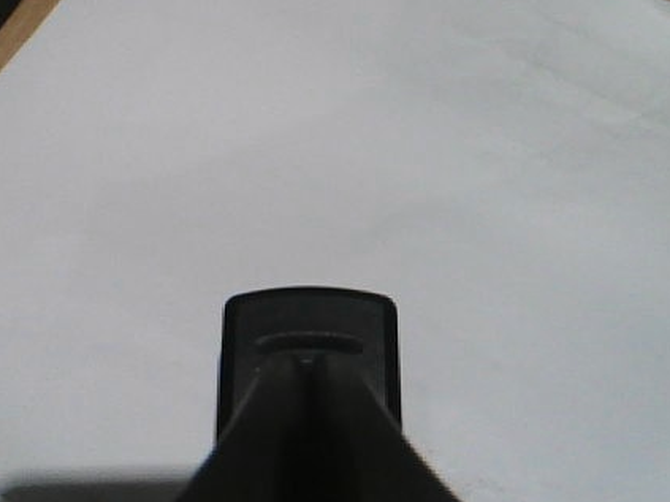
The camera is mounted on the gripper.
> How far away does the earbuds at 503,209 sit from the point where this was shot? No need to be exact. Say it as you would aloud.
Earbuds not visible.
